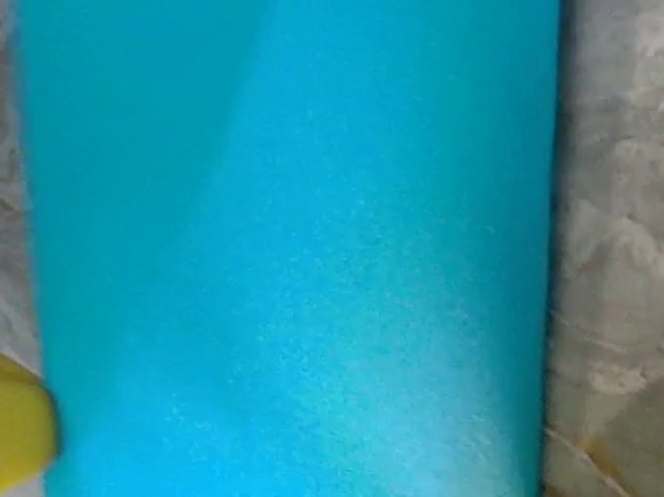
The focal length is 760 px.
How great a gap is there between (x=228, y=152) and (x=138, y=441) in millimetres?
62

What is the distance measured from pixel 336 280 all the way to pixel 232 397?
0.033 metres

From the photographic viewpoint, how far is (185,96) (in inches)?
4.78

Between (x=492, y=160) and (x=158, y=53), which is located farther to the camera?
(x=158, y=53)

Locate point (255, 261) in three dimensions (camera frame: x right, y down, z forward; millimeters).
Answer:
(-11, 2, 115)

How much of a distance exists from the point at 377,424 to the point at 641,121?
5.3 centimetres

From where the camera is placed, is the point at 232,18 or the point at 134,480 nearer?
the point at 232,18

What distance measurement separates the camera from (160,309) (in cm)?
13.6

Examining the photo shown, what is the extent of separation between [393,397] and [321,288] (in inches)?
0.71

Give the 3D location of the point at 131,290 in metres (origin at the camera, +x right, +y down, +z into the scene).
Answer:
(-0.036, 0.008, 0.142)

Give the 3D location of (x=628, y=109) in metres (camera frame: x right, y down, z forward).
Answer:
(0.029, -0.014, 0.073)

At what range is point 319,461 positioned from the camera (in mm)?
111

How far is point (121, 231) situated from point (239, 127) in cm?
4.0

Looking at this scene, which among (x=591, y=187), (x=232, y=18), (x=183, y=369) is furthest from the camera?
(x=183, y=369)

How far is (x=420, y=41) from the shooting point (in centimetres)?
8.7

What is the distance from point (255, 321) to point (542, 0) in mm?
64

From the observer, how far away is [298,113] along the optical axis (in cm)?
10.3

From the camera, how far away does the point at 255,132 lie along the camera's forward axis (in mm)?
110

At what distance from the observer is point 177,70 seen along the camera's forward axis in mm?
122

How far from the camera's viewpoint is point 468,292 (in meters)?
0.088

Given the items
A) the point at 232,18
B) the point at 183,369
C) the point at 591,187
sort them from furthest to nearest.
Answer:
the point at 183,369, the point at 232,18, the point at 591,187

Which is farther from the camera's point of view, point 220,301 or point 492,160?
point 220,301

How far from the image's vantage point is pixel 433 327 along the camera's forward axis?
93mm
